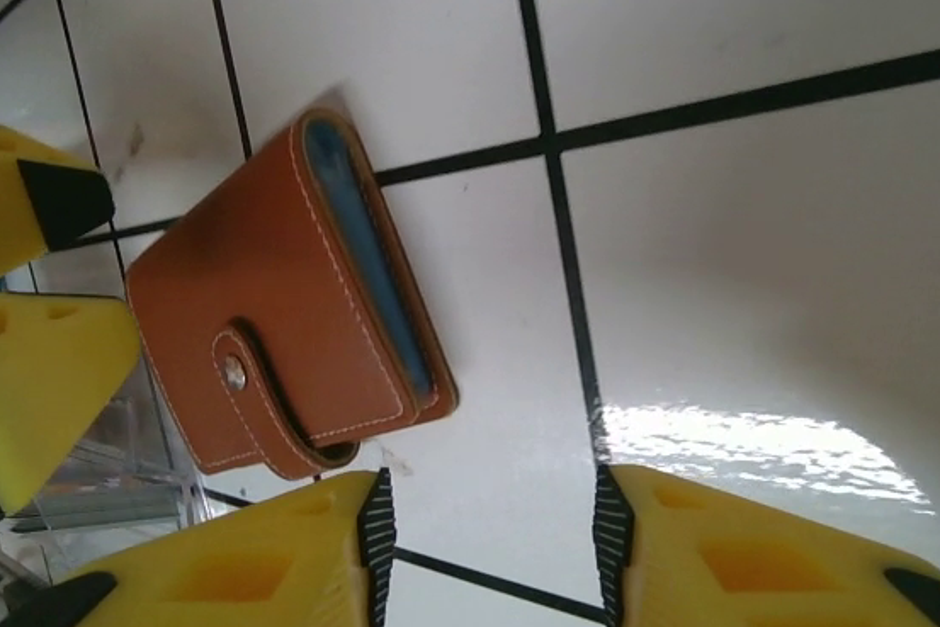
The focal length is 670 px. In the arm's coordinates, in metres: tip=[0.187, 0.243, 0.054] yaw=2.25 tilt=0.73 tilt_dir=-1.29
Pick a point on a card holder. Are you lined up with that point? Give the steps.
Card holder: at (293, 345)
Spot straight below the gripper: (641, 398)
Error right in the picture ≈ -0.083 m
Error up in the picture ≈ -0.001 m
Picture right, in the arm's axes = (cos(yaw), sin(yaw)) = (cos(2.25), sin(2.25)) = (-0.628, 0.778)
Picture up, in the arm's axes = (-sin(yaw), cos(yaw)) = (-0.778, -0.628)
Move = error right × picture right + error up × picture up = -0.083 × (-0.628, 0.778) + (-0.001) × (-0.778, -0.628) = (0.053, -0.064) m
Target = tip + move = (0.187, 0.243) + (0.053, -0.064) = (0.240, 0.179) m
Length of the move = √(0.053² + (-0.064)²) = 0.083 m
Lined up (within 0.02 m)? 0.083 ≥ 0.02, so no
